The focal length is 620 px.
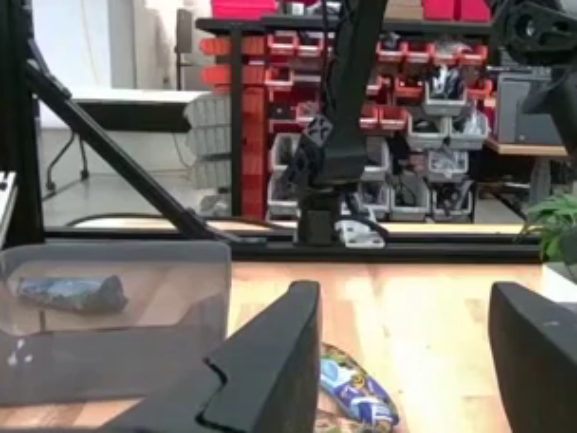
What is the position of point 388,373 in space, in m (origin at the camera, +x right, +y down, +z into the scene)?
(0.084, 0.130, 0.506)

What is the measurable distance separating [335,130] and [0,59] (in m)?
0.385

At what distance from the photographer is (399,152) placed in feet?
7.817

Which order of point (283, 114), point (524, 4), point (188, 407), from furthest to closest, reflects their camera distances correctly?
point (283, 114), point (524, 4), point (188, 407)

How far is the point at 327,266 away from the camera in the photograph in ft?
2.468

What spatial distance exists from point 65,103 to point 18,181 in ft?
0.360

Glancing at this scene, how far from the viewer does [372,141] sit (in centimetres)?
235.8

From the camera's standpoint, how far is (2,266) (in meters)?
0.568

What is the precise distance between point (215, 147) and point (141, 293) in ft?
7.440

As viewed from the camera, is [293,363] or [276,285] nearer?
[293,363]

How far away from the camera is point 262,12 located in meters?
2.595

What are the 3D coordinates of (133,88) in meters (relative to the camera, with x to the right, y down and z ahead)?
(-1.223, -1.031, 5.008)

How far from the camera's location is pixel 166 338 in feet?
1.513

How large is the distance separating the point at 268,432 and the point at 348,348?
49.5cm

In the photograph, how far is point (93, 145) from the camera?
74.9 centimetres

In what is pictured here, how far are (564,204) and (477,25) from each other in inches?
70.23

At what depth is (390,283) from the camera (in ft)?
2.283

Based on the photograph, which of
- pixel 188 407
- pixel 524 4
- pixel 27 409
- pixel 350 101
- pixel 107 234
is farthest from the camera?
pixel 107 234

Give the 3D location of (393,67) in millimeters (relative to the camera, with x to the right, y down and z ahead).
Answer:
(399, -558, 2243)

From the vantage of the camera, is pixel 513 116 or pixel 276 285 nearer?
pixel 276 285

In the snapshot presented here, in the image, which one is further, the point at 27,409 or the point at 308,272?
the point at 308,272

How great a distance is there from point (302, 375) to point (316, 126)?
0.651m

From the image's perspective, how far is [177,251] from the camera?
598 mm
